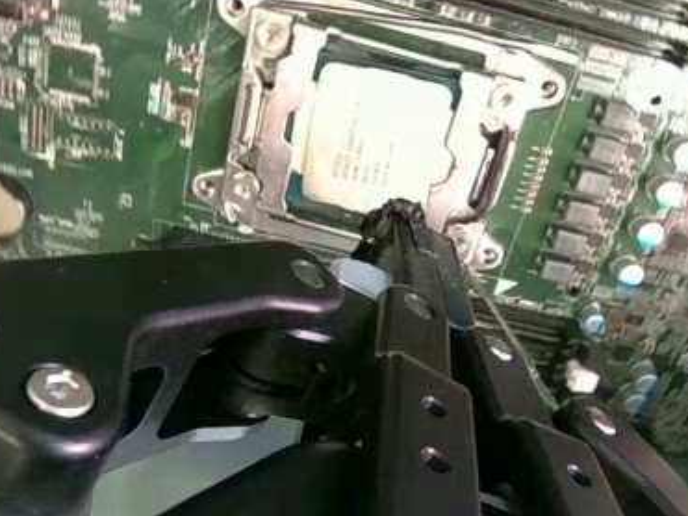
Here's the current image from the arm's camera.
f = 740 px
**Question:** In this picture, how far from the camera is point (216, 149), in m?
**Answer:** Close to 0.235m.

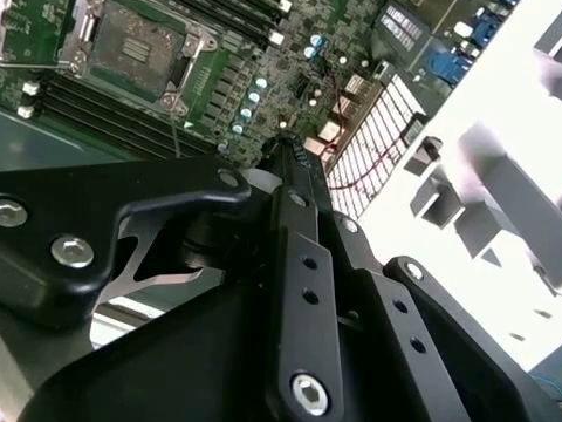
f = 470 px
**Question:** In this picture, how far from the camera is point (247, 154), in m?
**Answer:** Close to 0.375m.

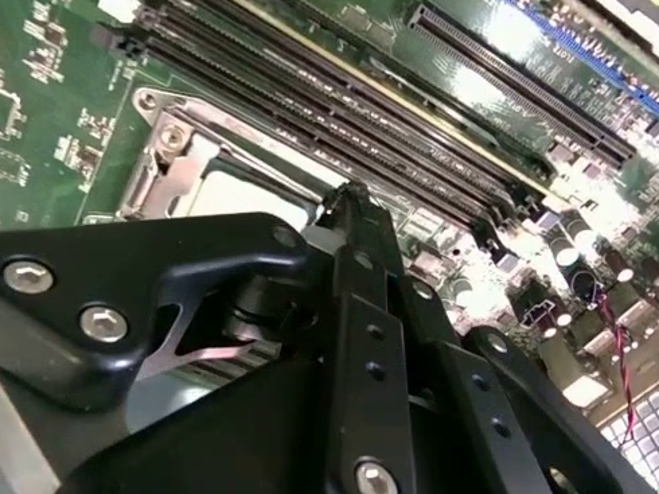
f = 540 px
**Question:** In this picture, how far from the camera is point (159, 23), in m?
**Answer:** Close to 0.158m.

